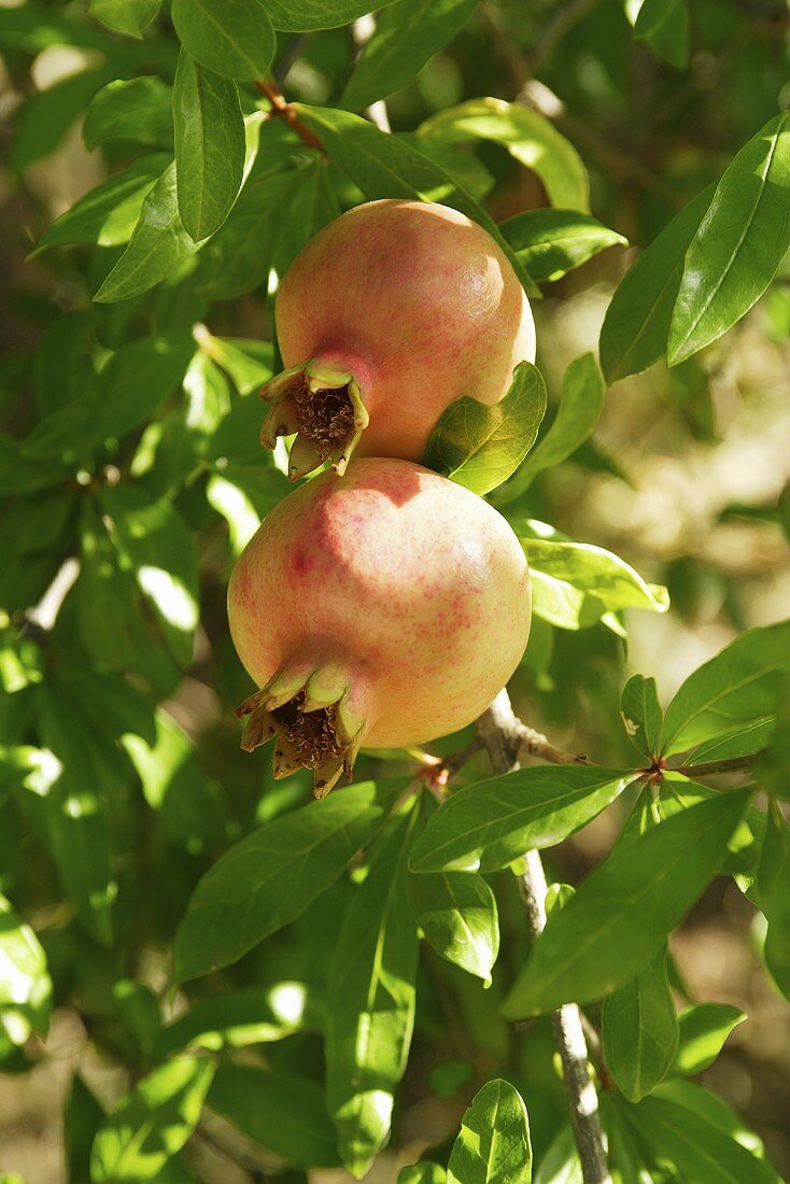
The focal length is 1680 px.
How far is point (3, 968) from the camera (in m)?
0.444
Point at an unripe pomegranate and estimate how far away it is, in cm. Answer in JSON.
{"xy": [375, 615], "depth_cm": 34.4}
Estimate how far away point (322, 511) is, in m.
0.349
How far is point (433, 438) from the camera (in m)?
0.374
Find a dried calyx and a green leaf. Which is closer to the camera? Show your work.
Dried calyx: pixel (304, 729), depth ≈ 36.1 cm
Green leaf: pixel (372, 999), depth ≈ 43.8 cm
Comparison: 36.1 < 43.8
Answer: dried calyx
